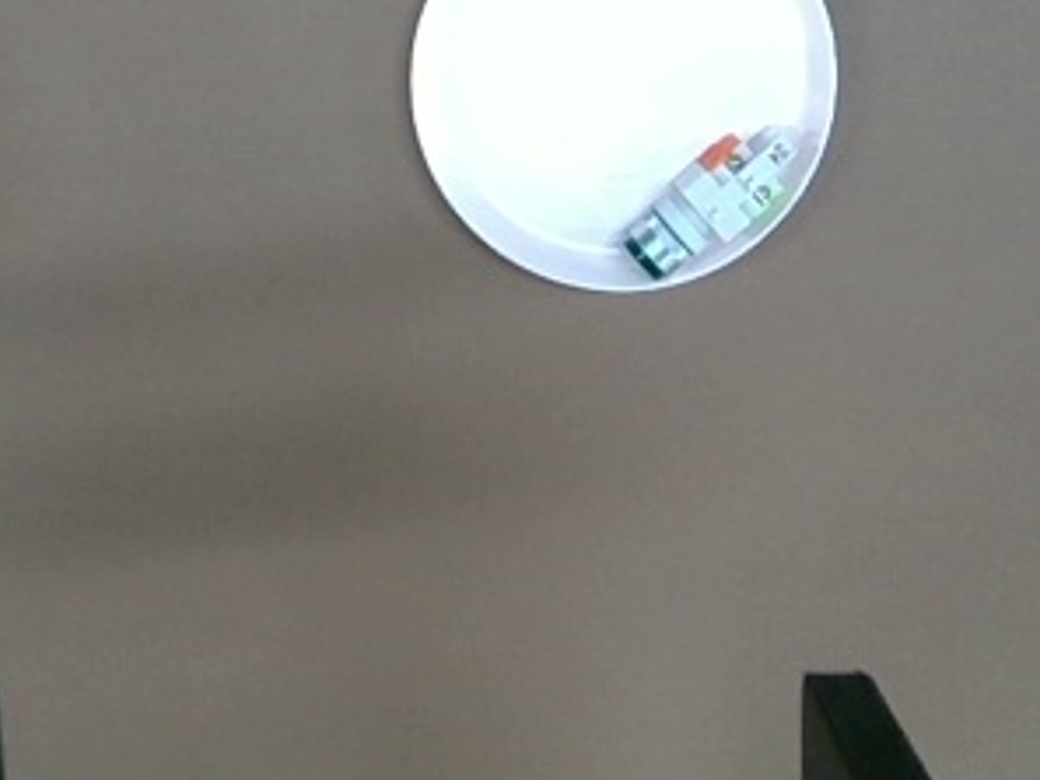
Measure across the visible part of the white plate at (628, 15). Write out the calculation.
Actual size ≈ 18.4 cm
Edge pixels: (414, 78), (835, 78)
Size in the image = 835 − 414 = 421 px
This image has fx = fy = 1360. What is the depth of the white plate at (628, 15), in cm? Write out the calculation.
Depth = focal length × actual size ÷ size in the image = 1360 × 18.4 ÷ 421 = 59.4 cm
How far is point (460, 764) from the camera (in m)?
0.66
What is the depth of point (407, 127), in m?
0.61
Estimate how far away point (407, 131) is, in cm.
61.2
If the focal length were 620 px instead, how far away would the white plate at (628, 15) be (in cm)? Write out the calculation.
Depth = focal length × actual size ÷ size in the image = 620 × 18.4 ÷ 421 = 27.1 cm
